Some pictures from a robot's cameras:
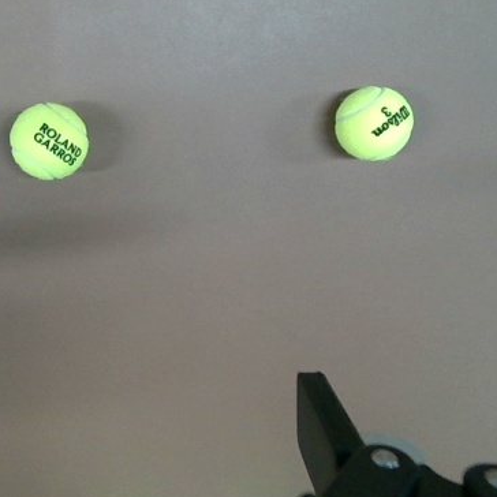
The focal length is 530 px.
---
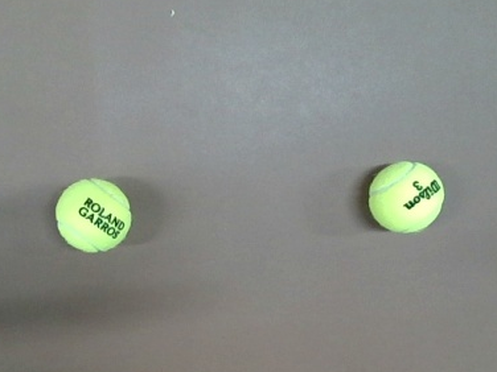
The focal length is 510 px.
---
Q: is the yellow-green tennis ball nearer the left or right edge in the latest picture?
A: Right
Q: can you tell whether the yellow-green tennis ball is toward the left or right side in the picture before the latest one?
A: Right
